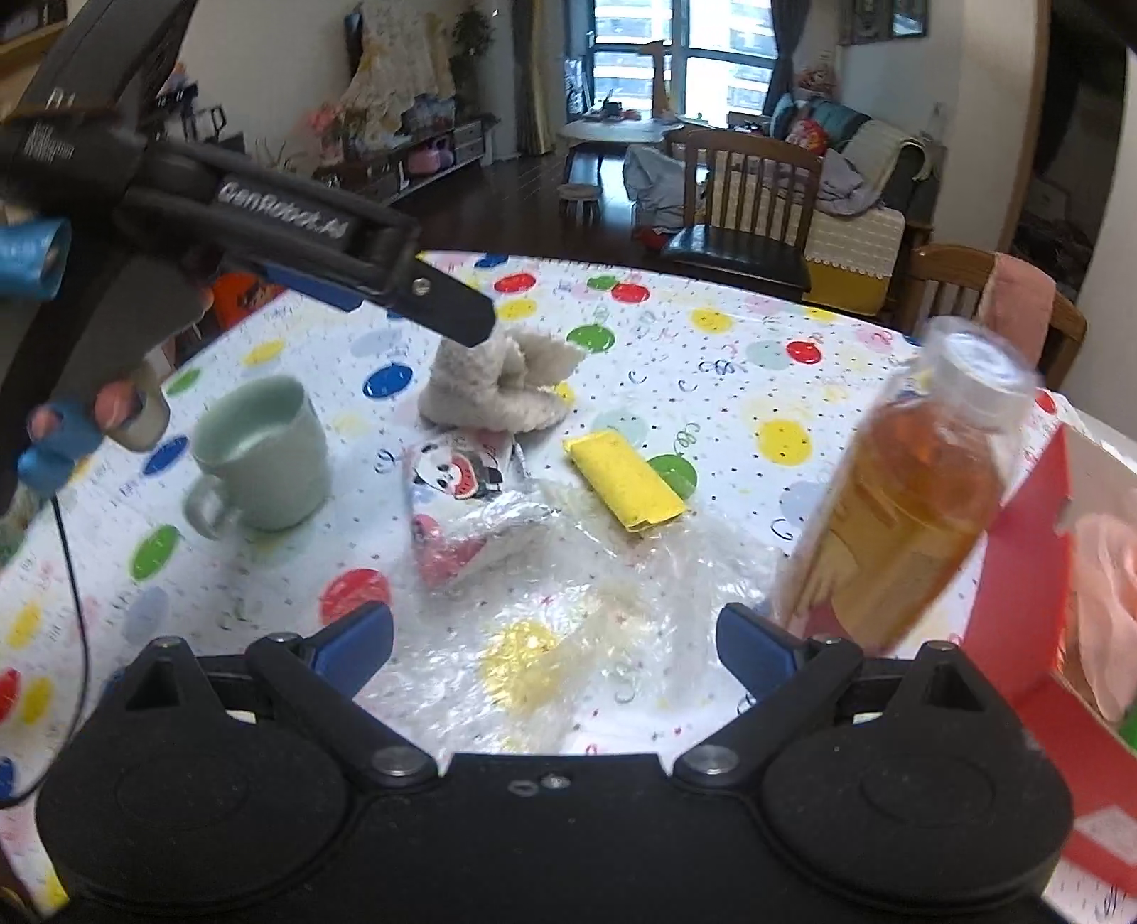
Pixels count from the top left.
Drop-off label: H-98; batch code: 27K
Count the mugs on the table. One
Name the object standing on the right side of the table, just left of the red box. A bottle of amber liquid
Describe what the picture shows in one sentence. A gripper reaches over a table with a colourful spotted tablecloth holding various household items, with a living room behind it.
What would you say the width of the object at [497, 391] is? 6.7 centimeters
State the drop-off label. H-98
